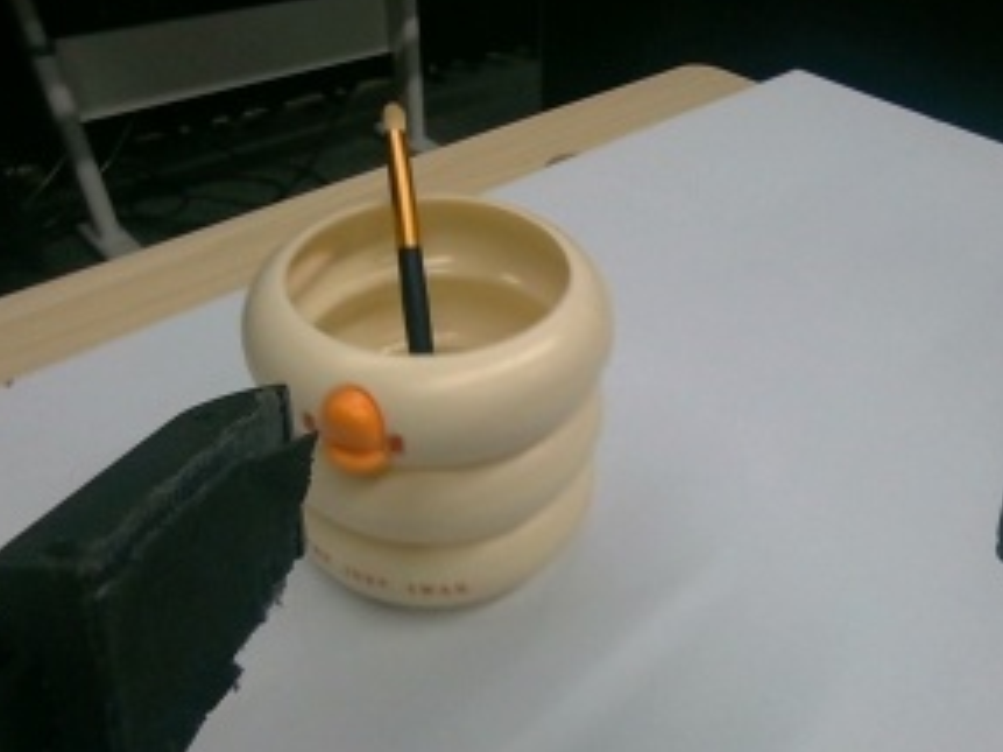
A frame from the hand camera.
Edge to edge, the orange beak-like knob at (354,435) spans 15mm.
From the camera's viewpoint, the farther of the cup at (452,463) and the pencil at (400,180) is the pencil.
